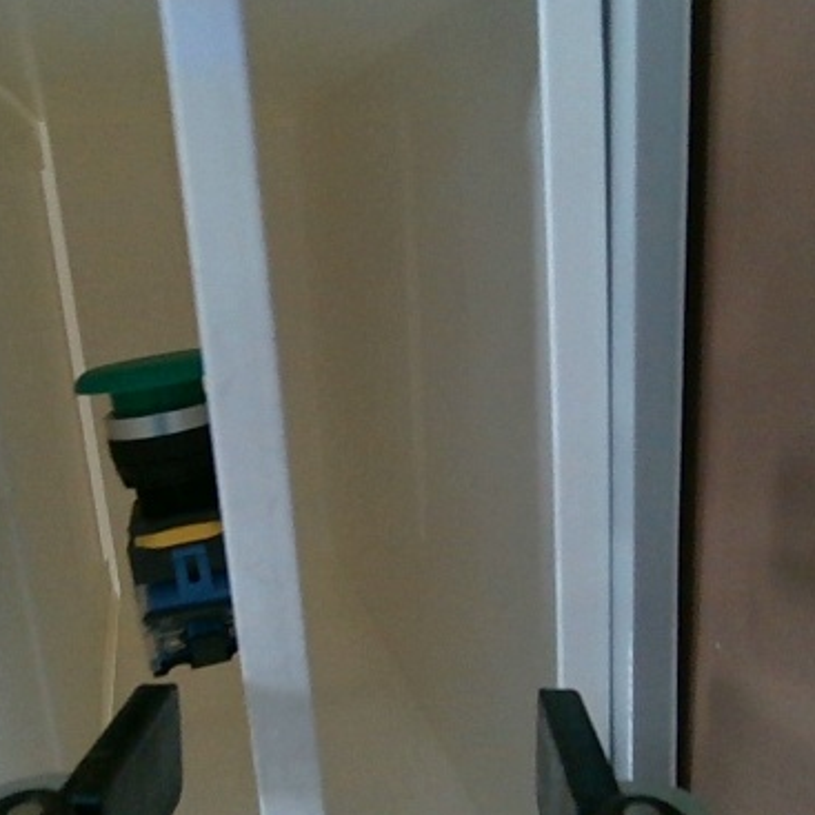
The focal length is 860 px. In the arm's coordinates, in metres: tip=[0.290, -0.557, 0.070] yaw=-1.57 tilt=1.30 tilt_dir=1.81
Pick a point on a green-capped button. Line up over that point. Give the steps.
Green-capped button: pixel (167, 380)
Going straight down, the gripper lands at: (354, 754)
Offset right in the picture: about -0.070 m
Offset up in the picture: about 0.058 m
Picture right, in the arm's axes = (cos(yaw), sin(yaw)) = (cos(-1.57), sin(-1.57)) = (0.001, -1.000)
Picture up, in the arm's axes = (-sin(yaw), cos(yaw)) = (1.000, 0.001)
Move = offset right * picture right + offset up * picture up = -0.070 * (0.001, -1.000) + 0.058 * (1.000, 0.001) = (0.058, 0.070) m
New position = tip + move = (0.290, -0.557) + (0.058, 0.070) = (0.348, -0.487) m
Length of the move = sqrt(0.058^2 + 0.070^2) = 0.091 m
Lined up before moving (within 0.02 m)? 0.091 >= 0.02, so no
